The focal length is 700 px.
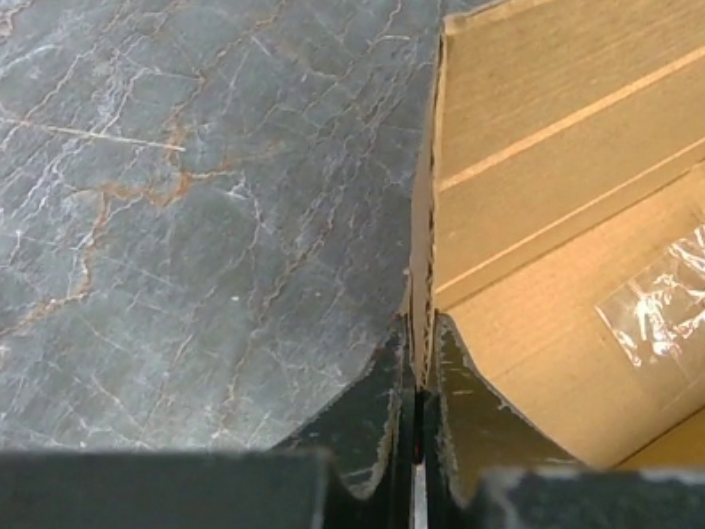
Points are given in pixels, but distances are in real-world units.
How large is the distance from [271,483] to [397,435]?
0.055m

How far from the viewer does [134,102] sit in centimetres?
26.0

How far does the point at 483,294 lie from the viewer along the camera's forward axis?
0.260m

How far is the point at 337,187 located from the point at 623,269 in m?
0.118

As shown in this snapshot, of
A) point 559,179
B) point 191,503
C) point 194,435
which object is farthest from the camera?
point 194,435

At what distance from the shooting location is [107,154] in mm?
257

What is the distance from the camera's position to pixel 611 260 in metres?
0.268

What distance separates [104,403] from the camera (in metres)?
0.247

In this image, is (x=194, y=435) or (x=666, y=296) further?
(x=666, y=296)

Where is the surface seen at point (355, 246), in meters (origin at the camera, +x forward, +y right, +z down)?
(0.262, 0.001, -0.007)

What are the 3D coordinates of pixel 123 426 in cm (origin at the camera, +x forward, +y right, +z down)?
(24.7, -7.7, 5.5)

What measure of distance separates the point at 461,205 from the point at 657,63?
47 mm

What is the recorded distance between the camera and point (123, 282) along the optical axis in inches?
9.94

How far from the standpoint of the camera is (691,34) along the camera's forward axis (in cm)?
11.9

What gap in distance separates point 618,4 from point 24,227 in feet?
0.714

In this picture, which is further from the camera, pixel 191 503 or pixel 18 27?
pixel 18 27

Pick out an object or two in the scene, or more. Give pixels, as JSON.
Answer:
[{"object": "clear packet", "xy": [673, 305]}]

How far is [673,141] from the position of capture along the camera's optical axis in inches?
7.77
